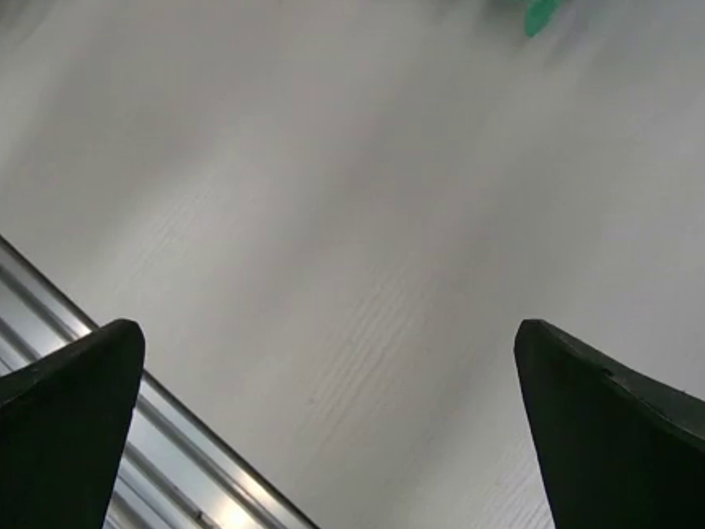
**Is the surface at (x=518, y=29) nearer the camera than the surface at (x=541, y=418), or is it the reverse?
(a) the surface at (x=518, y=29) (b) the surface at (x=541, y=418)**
(b) the surface at (x=541, y=418)

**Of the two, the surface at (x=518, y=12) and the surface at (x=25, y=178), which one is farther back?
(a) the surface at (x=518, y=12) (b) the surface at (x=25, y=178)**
(b) the surface at (x=25, y=178)

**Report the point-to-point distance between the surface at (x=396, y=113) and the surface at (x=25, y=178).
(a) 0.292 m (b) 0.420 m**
(a) 0.292 m

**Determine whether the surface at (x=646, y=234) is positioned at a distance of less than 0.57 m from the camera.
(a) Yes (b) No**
(a) Yes

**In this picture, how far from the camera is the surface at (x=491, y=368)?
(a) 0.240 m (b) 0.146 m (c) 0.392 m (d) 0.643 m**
(c) 0.392 m

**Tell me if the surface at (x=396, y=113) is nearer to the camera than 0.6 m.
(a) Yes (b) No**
(a) Yes

